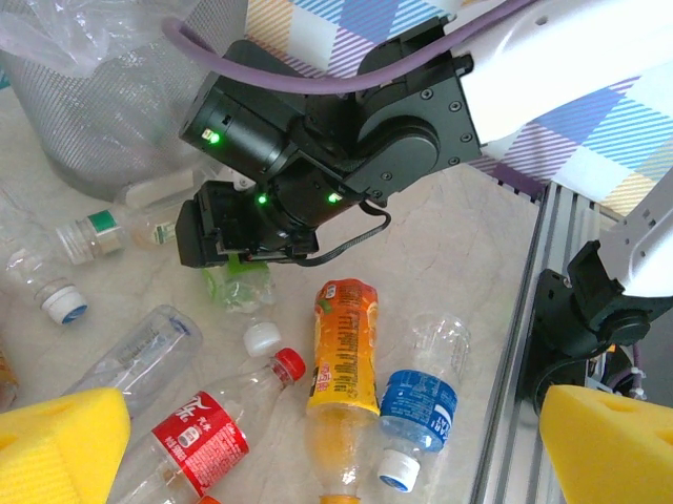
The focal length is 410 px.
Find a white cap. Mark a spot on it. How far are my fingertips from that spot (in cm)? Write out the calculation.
Where the fingertips would meet: pixel (333, 409), depth: about 9.3 cm
White cap: pixel (398, 467), depth: about 32.9 cm
Forward = object depth - fingertip depth = 32.9 - 9.3 = 23.6 cm
Right of the fingertips: about 5.3 cm
Down from the fingertips: about 13.7 cm
Straight-line distance = sqrt(forward^2 + right^2 + down^2) = sqrt(23.6^2 + 5.3^2 + 13.7^2) = 27.8 cm
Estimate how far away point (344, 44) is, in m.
0.707
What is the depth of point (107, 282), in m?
0.407
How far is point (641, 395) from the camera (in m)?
0.471
